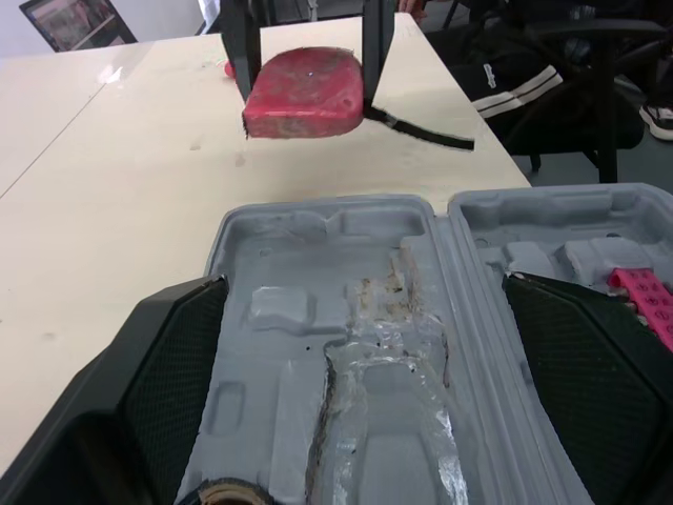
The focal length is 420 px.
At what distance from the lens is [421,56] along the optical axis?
48.5 cm

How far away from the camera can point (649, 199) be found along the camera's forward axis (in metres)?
0.221

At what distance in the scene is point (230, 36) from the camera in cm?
20.2

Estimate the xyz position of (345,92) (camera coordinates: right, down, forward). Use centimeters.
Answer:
(0.6, -7.5, 19.1)

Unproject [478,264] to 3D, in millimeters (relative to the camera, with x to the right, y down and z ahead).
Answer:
(70, 6, 198)

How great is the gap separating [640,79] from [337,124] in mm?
993

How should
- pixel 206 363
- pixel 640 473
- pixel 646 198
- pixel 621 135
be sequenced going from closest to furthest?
pixel 640 473
pixel 206 363
pixel 646 198
pixel 621 135

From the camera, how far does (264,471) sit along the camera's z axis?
0.496 ft

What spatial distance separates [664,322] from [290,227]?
19.1 cm

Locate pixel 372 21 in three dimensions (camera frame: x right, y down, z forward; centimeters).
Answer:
(1.8, -10.5, 18.5)

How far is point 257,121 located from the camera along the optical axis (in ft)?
0.621

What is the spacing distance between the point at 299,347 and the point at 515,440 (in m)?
0.096

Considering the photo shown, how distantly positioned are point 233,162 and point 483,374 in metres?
0.253

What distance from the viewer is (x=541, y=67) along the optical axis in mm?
825

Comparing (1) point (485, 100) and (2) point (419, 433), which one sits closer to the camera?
(2) point (419, 433)

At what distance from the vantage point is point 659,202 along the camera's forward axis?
217mm

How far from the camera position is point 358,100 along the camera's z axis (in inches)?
7.50

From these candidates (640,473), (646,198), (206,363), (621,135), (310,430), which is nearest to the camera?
(640,473)

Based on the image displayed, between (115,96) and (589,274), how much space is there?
0.507 meters

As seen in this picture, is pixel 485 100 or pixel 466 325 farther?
pixel 485 100

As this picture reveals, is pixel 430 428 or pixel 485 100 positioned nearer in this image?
pixel 430 428

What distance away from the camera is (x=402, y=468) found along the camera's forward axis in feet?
0.492

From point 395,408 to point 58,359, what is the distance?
6.80 inches
